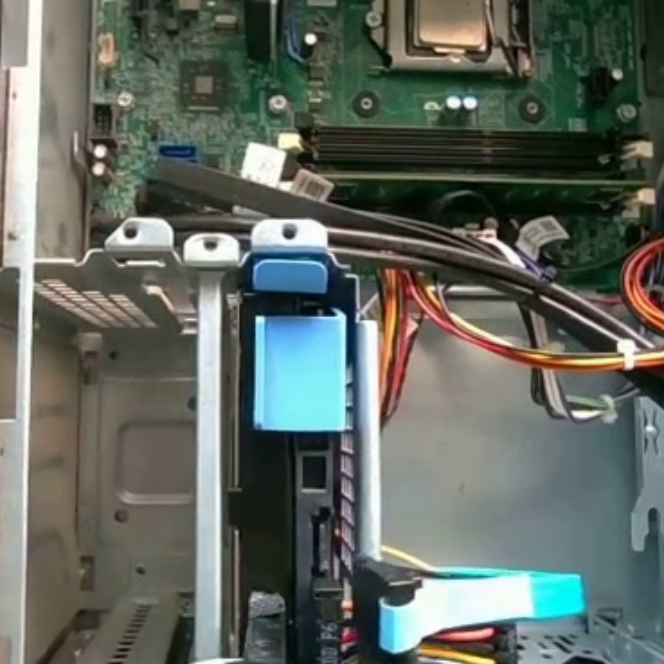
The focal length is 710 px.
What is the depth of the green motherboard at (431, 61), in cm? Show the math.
True span ~ 24.2 cm
Edge pixels: (98, 61), (637, 61)
Apparent span = 637 - 98 = 539 px
Depth = focal length * true span / apparent span = 710 * 24.2 / 539 = 31.9 cm
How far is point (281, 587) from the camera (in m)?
0.16
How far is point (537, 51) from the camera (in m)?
0.32
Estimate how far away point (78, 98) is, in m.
0.29
